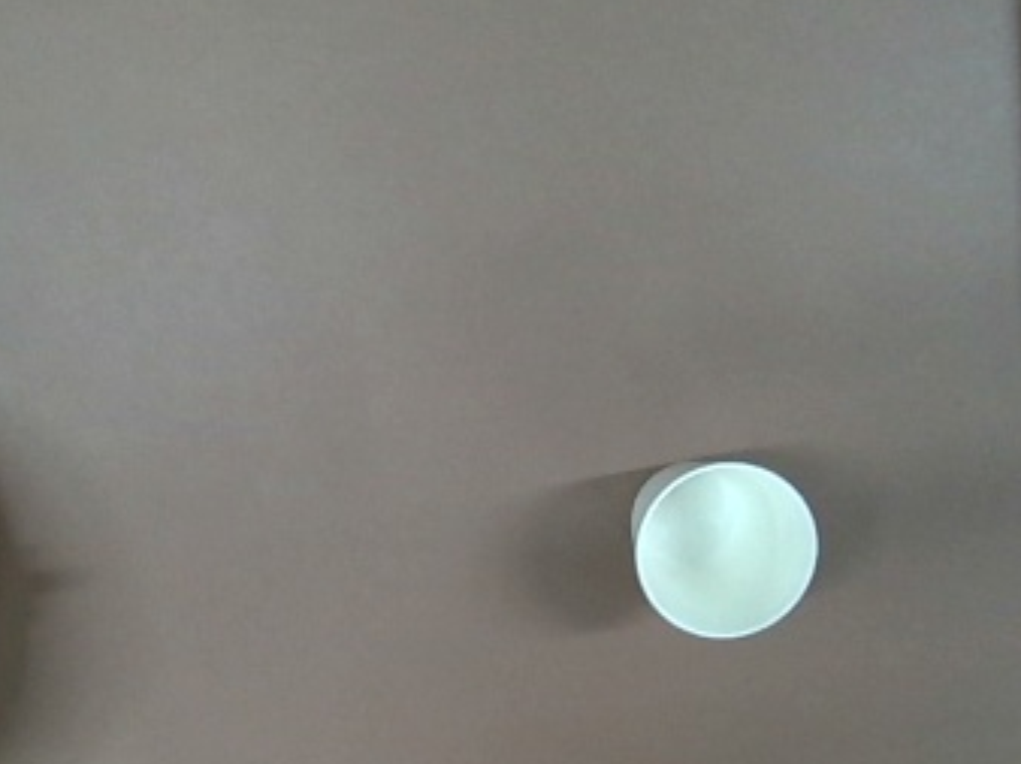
The width of the cup at 720,529 is eight centimetres.
In camera coordinates, the cup at 720,529 has a depth of fifty centimetres.
